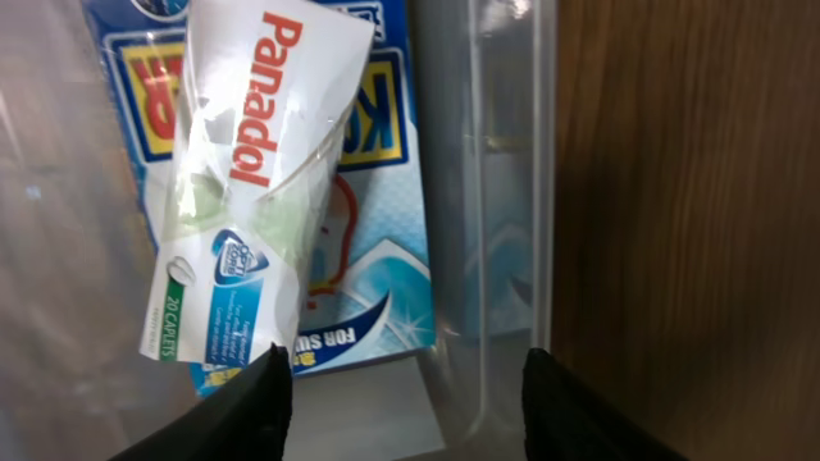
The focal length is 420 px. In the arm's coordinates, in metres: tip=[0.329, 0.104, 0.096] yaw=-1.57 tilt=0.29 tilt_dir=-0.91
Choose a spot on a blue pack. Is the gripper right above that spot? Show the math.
Blue pack: at (372, 245)
Spot straight below the gripper: (362, 267)
Gap right in the picture: about 0.004 m
Gap up in the picture: about 0.009 m
Picture right, in the arm's axes = (cos(yaw), sin(yaw)) = (cos(-1.57), sin(-1.57)) = (0.001, -1.000)
Picture up, in the arm's axes = (-sin(yaw), cos(yaw)) = (1.000, 0.001)
Move = gap right * picture right + gap up * picture up = 0.004 * (0.001, -1.000) + 0.009 * (1.000, 0.001) = (0.009, -0.004) m
Target = tip + move = (0.329, 0.104) + (0.009, -0.004) = (0.338, 0.100) m
Distance to move = sqrt(0.009^2 + (-0.004)^2) = 0.010 m
Lined up (within 0.02 m)? 0.010 < 0.02, so yes
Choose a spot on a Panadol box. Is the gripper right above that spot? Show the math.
Panadol box: at (250, 192)
Spot straight below the gripper: (362, 267)
Gap right in the picture: about -0.038 m
Gap up in the picture: about 0.035 m
Picture right, in the arm's axes = (cos(yaw), sin(yaw)) = (cos(-1.57), sin(-1.57)) = (0.001, -1.000)
Picture up, in the arm's axes = (-sin(yaw), cos(yaw)) = (1.000, 0.001)
Move = gap right * picture right + gap up * picture up = -0.038 * (0.001, -1.000) + 0.035 * (1.000, 0.001) = (0.035, 0.038) m
Target = tip + move = (0.329, 0.104) + (0.035, 0.038) = (0.364, 0.142) m
Distance to move = sqrt(0.035^2 + 0.038^2) = 0.052 m
Lined up (within 0.02 m)? 0.052 >= 0.02, so no
